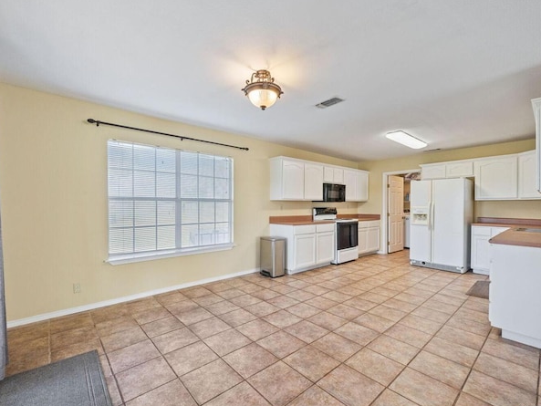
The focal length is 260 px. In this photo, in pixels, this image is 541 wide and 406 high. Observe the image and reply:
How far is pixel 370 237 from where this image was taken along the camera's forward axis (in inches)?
255

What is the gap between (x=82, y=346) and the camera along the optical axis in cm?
240

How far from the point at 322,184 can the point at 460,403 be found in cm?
435

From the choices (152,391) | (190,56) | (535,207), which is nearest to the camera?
(152,391)

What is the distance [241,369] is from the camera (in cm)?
205

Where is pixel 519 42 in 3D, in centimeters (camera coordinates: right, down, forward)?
(187, -121, 192)

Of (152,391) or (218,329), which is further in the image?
(218,329)

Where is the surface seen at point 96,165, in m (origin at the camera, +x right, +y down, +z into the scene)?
(-2.18, -0.47, 3.21)

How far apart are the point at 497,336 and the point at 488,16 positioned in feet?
9.15

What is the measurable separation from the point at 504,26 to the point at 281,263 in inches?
155

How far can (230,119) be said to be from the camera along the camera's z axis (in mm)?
3789

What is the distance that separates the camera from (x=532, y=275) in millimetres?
2405

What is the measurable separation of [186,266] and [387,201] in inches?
205

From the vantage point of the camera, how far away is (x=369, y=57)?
85.2 inches

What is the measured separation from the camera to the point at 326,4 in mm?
1588

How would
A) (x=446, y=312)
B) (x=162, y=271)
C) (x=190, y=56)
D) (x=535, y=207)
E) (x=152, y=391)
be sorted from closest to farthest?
(x=152, y=391)
(x=190, y=56)
(x=446, y=312)
(x=162, y=271)
(x=535, y=207)

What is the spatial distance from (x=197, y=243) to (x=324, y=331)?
2374mm

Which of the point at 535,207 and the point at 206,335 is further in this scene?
the point at 535,207

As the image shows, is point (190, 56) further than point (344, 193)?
No

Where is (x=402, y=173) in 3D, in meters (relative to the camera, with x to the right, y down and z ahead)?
(3.32, -0.74, 6.47)

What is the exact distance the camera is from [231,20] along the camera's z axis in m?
1.73

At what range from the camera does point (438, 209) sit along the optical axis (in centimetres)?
512

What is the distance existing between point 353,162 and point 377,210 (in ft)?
4.74
